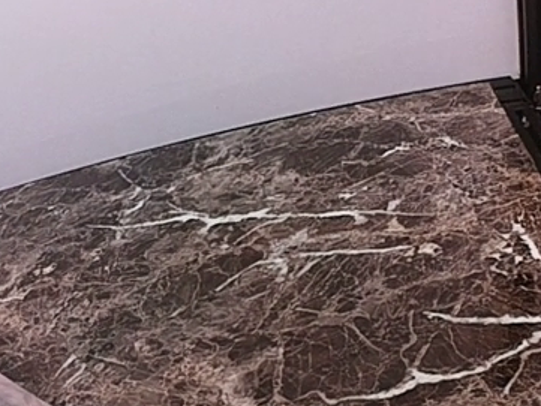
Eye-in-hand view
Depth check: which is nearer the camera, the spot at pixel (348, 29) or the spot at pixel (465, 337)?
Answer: The spot at pixel (465, 337).
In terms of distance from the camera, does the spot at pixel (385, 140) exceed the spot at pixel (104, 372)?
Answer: Yes.
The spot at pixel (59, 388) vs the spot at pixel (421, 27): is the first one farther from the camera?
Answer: No.
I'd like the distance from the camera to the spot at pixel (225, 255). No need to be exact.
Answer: Approx. 16 inches.
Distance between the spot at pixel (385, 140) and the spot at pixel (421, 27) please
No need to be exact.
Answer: Approx. 5 inches.
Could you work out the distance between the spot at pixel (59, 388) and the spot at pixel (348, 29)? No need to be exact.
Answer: Approx. 17 inches.
